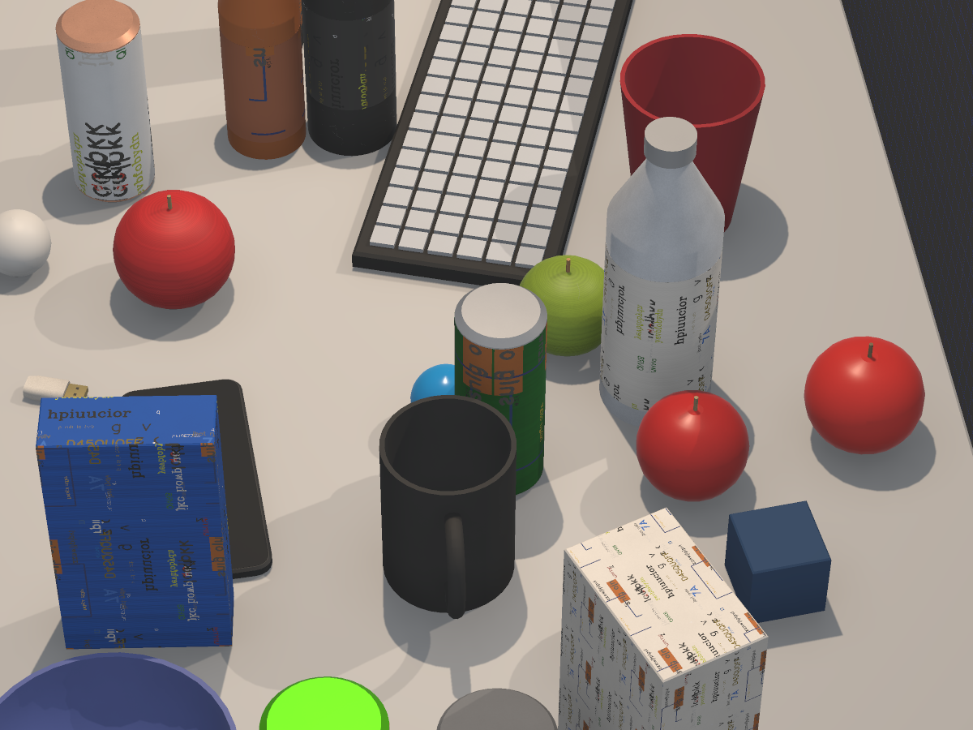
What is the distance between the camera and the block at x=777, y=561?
approximately 1.68 m

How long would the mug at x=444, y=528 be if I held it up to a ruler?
approximately 0.13 m

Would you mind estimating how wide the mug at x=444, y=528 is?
approximately 0.08 m

